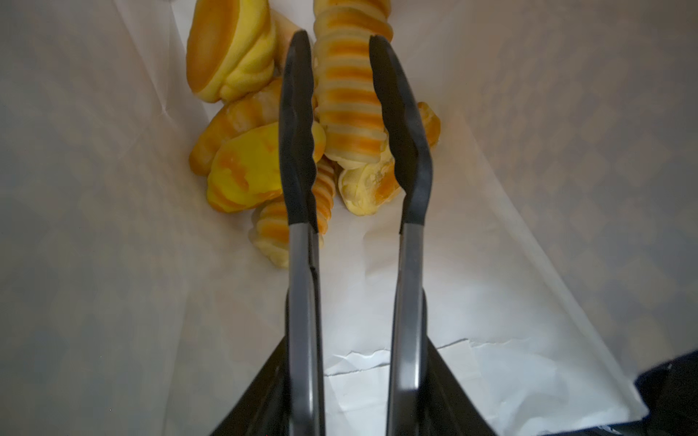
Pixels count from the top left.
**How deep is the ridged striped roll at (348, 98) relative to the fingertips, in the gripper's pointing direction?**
~0.155 m

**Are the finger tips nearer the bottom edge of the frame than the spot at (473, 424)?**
no

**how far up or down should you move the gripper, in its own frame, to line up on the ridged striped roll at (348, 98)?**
up by 0.075 m

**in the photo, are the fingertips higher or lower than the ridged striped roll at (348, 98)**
lower

